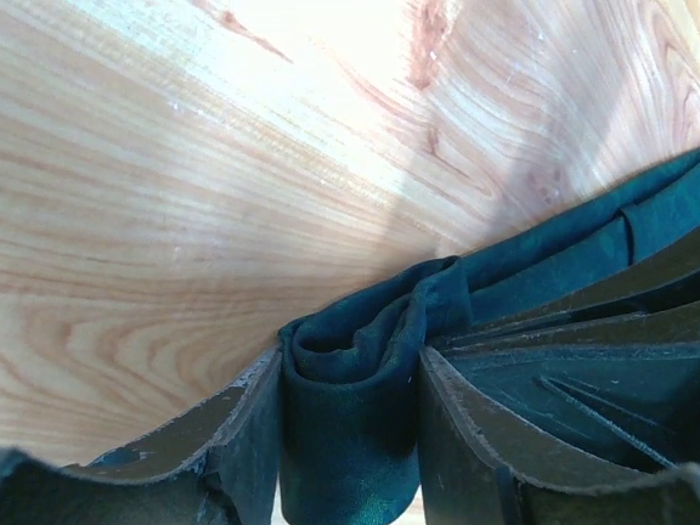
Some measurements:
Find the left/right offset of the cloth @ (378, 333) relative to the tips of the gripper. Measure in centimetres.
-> right: 0.8 cm
